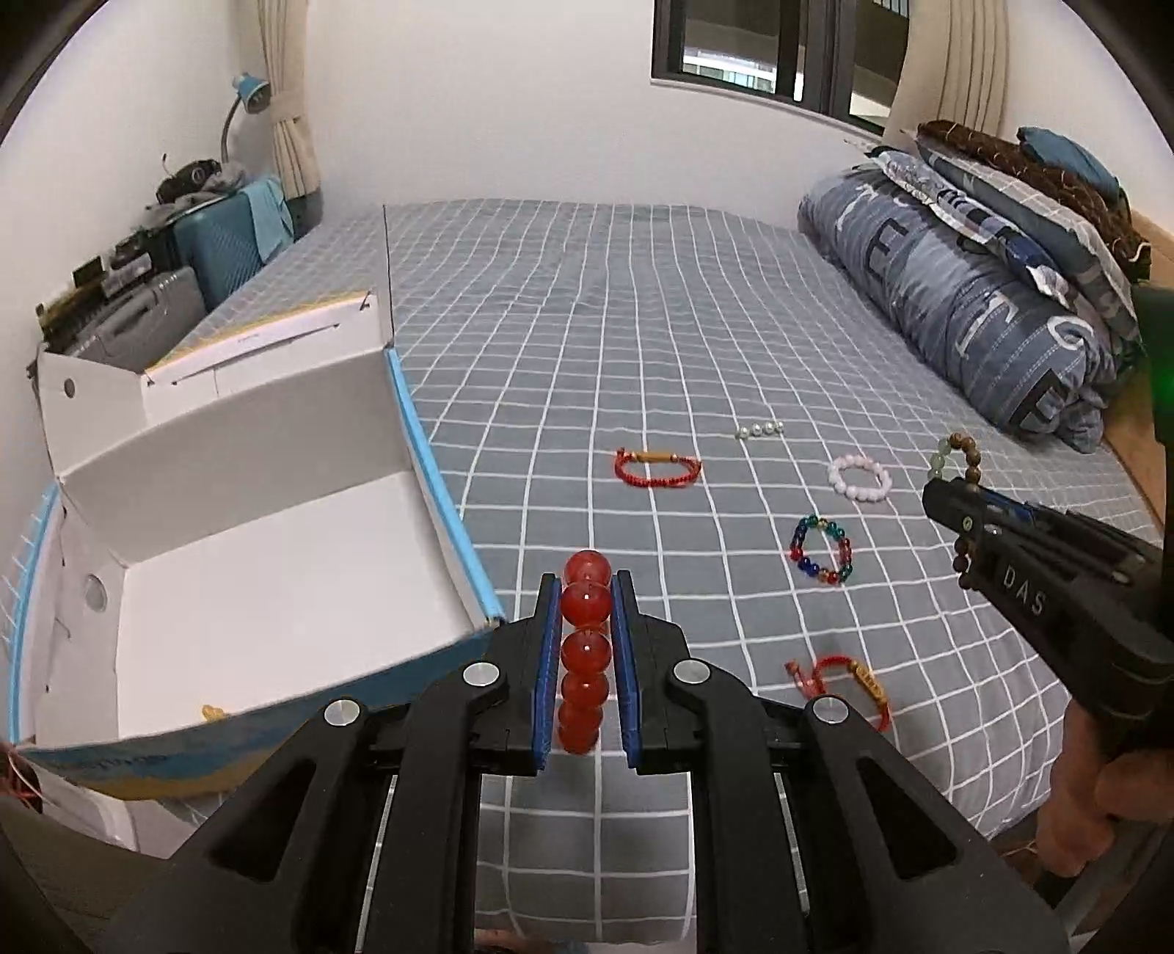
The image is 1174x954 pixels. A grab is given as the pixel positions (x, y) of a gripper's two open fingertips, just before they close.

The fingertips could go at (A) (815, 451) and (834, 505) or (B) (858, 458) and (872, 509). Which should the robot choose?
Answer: B

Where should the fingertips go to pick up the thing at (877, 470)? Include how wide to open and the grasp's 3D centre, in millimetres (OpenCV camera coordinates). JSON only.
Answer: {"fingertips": [[823, 461], [893, 500]], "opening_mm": 87, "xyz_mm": [279, -1, 395]}

